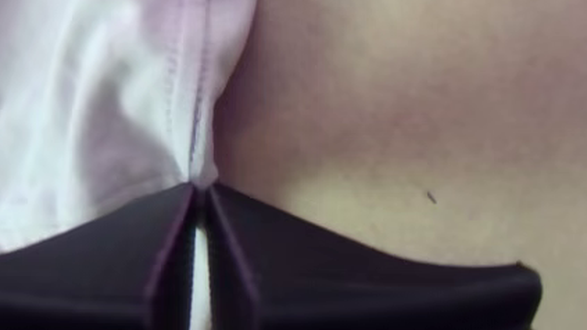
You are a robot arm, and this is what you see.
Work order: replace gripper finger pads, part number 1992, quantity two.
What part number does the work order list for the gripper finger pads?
The work order lists part number 1992.
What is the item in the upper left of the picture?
A piece of pale, stitched fabric
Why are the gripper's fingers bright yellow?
They aren't yellow; the gripper's fingers are black.
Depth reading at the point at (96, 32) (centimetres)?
12 cm
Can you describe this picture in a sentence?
A black two-fingered gripper is at the edge of a piece of pale, stitched fabric lying on a plain beige surface.
